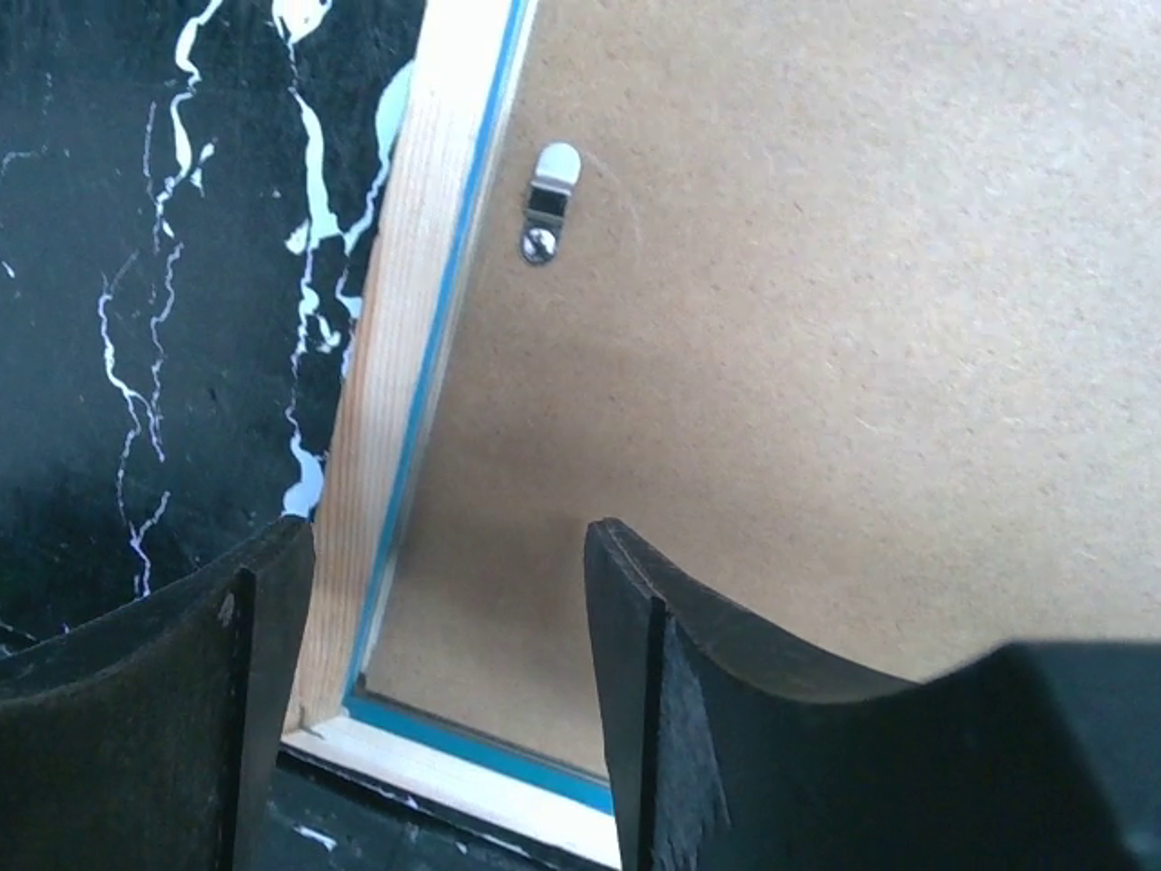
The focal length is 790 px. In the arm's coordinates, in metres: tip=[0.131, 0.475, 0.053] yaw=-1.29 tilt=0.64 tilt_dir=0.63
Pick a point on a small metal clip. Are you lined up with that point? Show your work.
Small metal clip: at (556, 173)
Going straight down, the gripper lands at: (476, 492)
Error right in the image ≈ 0.016 m
Error up in the image ≈ 0.066 m
Image right, in the arm's axes = (cos(yaw), sin(yaw)) = (cos(-1.29), sin(-1.29)) = (0.277, -0.961)
Image up, in the arm's axes = (-sin(yaw), cos(yaw)) = (0.961, 0.277)
Move = error right × image right + error up × image up = 0.016 × (0.277, -0.961) + 0.066 × (0.961, 0.277) = (0.068, 0.003) m
New position = tip + move = (0.131, 0.475) + (0.068, 0.003) = (0.199, 0.478) m
Length of the move = √(0.068² + 0.003²) = 0.068 m
Lined up (within 0.02 m)? 0.068 ≥ 0.02, so no
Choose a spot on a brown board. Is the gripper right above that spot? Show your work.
Brown board: at (866, 358)
Going straight down, the gripper lands at: (476, 492)
Error right in the image ≈ 0.075 m
Error up in the image ≈ 0.033 m
Image right, in the arm's axes = (cos(yaw), sin(yaw)) = (cos(-1.29), sin(-1.29)) = (0.277, -0.961)
Image up, in the arm's axes = (-sin(yaw), cos(yaw)) = (0.961, 0.277)
Move = error right × image right + error up × image up = 0.075 × (0.277, -0.961) + 0.033 × (0.961, 0.277) = (0.052, -0.063) m
New position = tip + move = (0.131, 0.475) + (0.052, -0.063) = (0.183, 0.412) m
Length of the move = √(0.052² + (-0.063)²) = 0.082 m
Lined up (within 0.02 m)? 0.082 ≥ 0.02, so no
